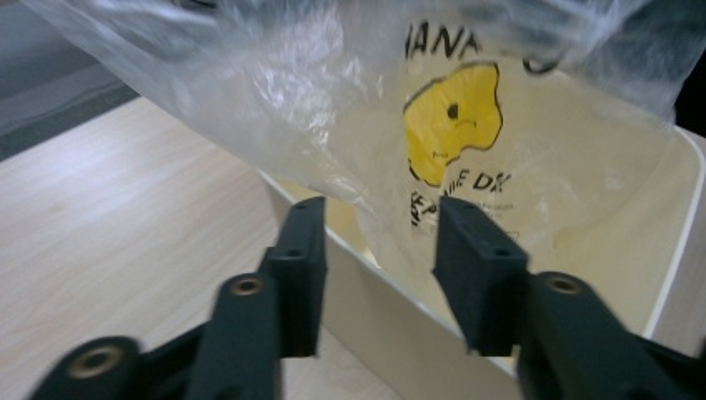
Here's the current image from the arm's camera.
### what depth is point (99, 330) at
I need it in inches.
9.5 inches.

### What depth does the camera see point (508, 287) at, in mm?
72 millimeters.

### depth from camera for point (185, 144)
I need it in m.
0.347 meters.

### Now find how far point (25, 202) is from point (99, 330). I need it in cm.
14.5 centimeters.

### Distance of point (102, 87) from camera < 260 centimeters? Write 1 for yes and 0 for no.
1

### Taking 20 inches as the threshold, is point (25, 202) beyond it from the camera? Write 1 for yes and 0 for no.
0

